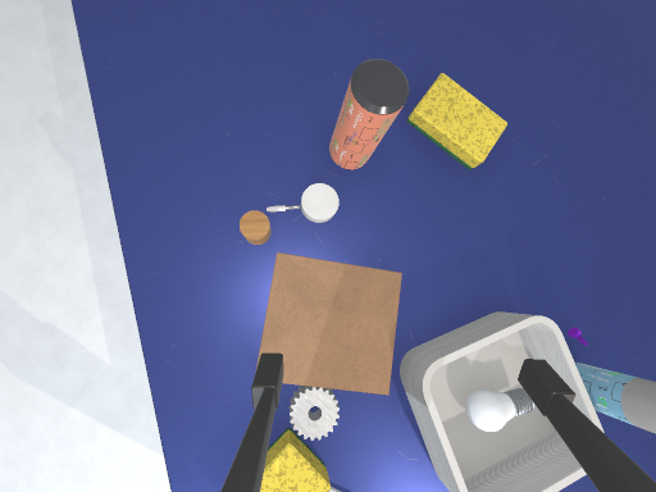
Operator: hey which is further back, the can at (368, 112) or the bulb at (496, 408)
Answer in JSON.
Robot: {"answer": "bulb"}
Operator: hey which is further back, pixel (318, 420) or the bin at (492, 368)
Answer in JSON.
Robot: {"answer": "bin at (492, 368)"}
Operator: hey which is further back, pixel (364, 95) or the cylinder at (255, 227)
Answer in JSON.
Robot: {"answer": "cylinder at (255, 227)"}
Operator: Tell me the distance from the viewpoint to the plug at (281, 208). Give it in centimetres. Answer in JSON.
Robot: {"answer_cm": 36.5}
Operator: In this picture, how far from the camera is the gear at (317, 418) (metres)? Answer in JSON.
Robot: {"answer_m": 0.328}
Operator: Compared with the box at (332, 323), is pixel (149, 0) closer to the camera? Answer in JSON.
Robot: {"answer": false}
